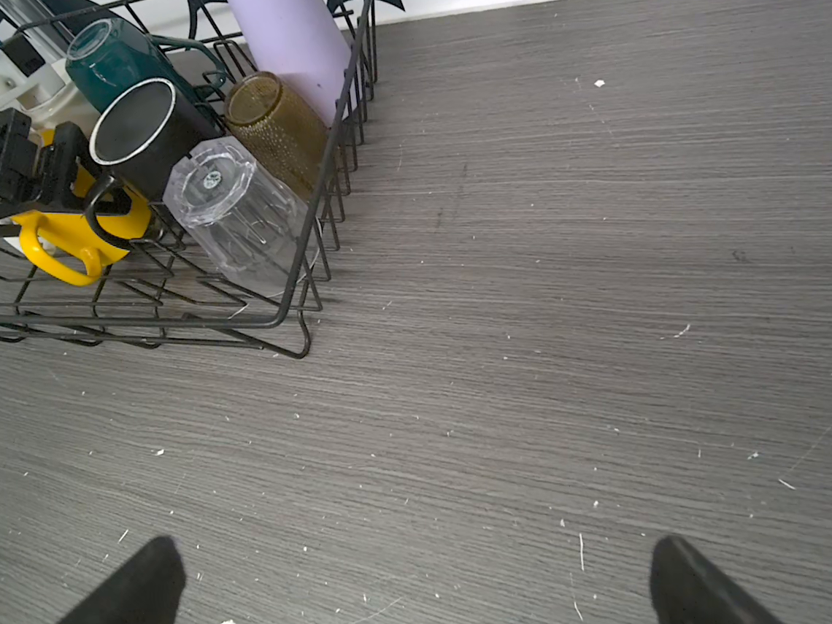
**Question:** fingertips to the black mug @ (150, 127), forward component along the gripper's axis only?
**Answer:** 11.9 in along the approach axis.

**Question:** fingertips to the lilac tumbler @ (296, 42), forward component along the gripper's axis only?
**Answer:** 14.1 in along the approach axis.

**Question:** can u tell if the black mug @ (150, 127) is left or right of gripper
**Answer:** Easy: left.

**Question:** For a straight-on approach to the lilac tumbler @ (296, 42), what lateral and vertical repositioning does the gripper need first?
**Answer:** Correction is 4.2 in left and 2.8 in up.

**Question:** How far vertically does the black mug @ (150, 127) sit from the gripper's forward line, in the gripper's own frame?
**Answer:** Just 0.8 in up.

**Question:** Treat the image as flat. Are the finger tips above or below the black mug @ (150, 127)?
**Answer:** In the image, the finger tips are below the black mug @ (150, 127).

